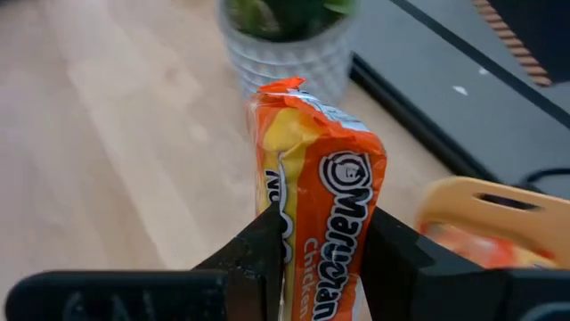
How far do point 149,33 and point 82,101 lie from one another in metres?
0.135

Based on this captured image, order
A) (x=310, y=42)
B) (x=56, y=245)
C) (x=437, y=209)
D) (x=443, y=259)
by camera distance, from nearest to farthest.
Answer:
(x=443, y=259) → (x=310, y=42) → (x=437, y=209) → (x=56, y=245)

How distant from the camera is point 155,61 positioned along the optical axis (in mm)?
396

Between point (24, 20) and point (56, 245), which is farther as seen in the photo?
point (24, 20)

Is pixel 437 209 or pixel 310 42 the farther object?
pixel 437 209

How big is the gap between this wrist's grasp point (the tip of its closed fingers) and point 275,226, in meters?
0.031

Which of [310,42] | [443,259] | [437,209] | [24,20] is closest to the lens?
[443,259]

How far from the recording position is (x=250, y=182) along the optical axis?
1.039 feet

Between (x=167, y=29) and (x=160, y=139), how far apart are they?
185 mm

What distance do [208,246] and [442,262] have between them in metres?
0.263

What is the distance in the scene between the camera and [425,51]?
0.387 metres

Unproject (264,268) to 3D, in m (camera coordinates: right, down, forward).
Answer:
(-0.005, 0.022, 0.060)

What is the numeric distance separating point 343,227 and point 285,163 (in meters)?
0.025

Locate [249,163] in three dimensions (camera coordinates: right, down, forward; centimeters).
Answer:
(-4.1, 0.1, 32.6)

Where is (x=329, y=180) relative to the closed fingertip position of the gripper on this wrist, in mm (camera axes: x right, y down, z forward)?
(1, -14, -30)

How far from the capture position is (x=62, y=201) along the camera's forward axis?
0.319 meters

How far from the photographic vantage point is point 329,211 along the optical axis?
8.1 centimetres

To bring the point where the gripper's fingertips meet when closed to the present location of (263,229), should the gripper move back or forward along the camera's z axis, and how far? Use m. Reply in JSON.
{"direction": "back", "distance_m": 0.031}

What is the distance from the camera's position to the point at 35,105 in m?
0.377

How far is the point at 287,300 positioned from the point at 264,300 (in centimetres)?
3.4

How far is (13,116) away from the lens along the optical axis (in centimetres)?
37.2

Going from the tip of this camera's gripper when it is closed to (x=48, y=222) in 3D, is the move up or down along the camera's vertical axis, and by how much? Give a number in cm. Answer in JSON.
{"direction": "down", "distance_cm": 4.6}

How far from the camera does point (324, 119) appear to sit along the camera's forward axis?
0.084 metres

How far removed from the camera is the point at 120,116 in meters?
0.362

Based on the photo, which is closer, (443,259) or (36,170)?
(443,259)

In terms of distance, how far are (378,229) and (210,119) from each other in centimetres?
30.8

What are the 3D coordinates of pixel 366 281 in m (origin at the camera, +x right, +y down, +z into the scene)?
(0.023, 0.034, 0.083)
